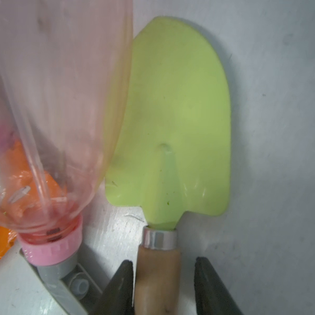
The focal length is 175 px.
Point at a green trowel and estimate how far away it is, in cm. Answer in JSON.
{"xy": [174, 109], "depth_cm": 9.1}
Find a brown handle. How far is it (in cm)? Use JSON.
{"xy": [158, 273], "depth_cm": 8.6}
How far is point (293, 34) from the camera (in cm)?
7.9
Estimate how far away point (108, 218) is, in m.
0.112
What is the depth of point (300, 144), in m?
0.080
